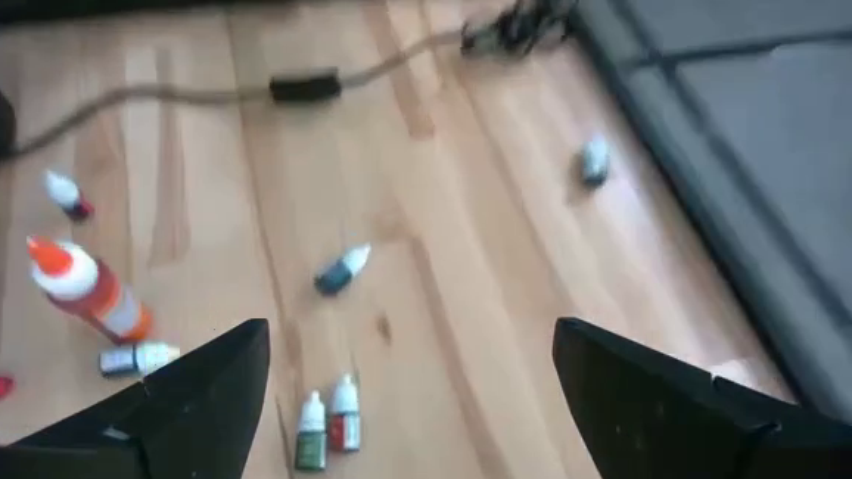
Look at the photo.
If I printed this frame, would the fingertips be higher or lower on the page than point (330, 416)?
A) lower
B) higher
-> B
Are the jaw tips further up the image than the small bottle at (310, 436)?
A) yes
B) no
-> A
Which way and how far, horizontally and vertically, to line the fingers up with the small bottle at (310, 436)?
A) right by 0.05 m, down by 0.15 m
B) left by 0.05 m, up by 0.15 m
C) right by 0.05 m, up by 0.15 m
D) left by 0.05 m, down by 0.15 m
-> D
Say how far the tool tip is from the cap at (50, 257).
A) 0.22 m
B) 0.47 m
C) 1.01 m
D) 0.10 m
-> A
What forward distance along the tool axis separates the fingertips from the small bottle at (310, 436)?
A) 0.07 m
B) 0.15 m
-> B
